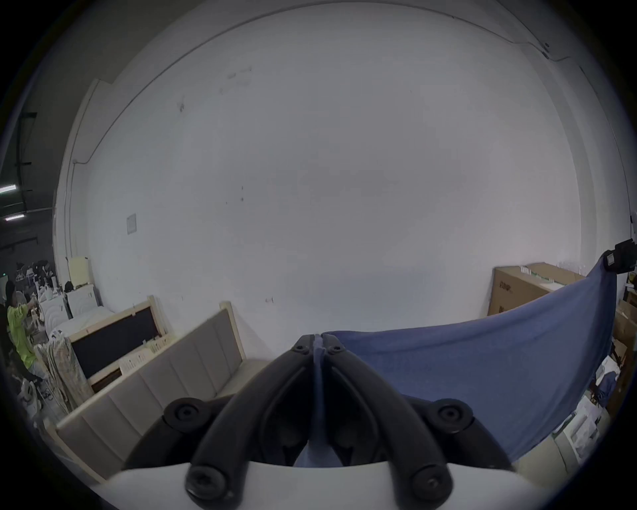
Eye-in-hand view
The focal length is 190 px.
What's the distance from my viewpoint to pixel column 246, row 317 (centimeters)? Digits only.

102.5

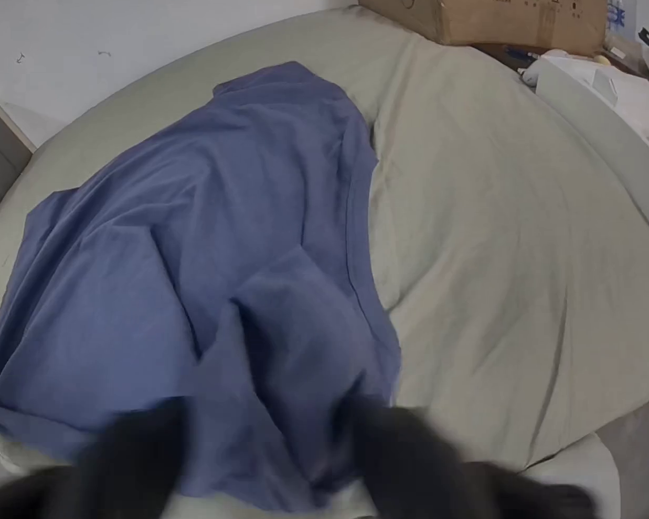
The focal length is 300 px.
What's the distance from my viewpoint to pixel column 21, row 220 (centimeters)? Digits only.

43.3

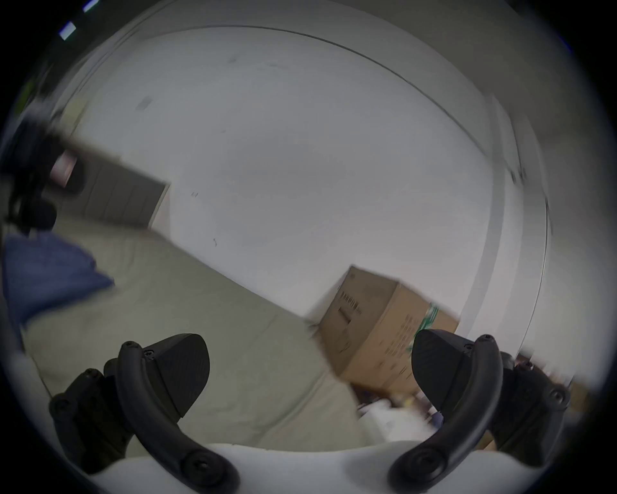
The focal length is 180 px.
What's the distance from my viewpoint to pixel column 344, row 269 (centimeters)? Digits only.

129.4

